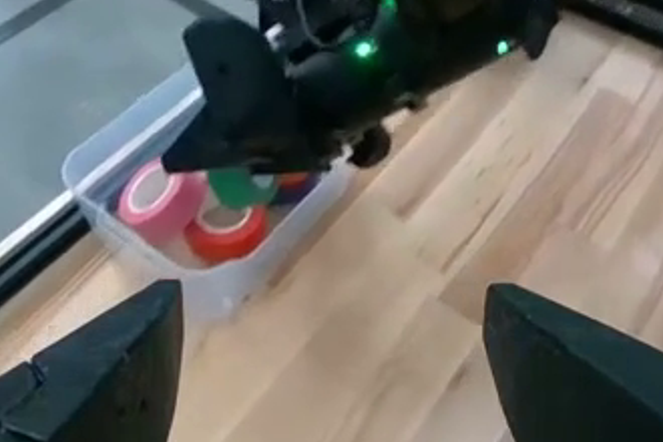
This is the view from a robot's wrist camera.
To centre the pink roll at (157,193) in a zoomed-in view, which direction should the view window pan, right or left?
Left

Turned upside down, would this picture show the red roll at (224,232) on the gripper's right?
Yes

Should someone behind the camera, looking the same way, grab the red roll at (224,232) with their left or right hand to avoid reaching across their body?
Left

